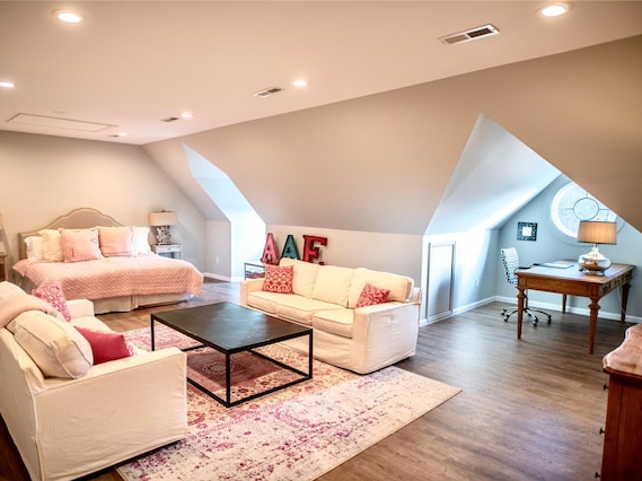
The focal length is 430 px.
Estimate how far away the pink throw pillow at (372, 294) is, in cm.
398.7
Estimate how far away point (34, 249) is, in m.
6.184
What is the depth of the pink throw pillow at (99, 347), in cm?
246.9
